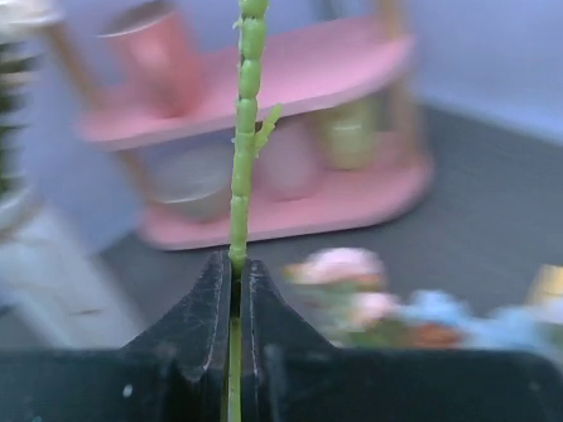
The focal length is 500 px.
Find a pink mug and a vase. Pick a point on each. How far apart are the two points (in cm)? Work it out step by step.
Pink mug: at (149, 37), depth ≈ 46.0 cm
Vase: at (68, 298), depth ≈ 46.3 cm
Gap across the image ≈ 25.6 cm
Depth gap = 46.3 − 46.0 = 0.3 cm
Straight-line distance = √(gap across the image² + depth gap²) = √(25.6² + 0.3²) = 25.6 cm
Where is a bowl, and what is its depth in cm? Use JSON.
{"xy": [191, 181], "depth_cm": 66.7}
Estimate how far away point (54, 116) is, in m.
0.70
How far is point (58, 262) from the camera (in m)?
0.45
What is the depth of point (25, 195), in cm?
42.5
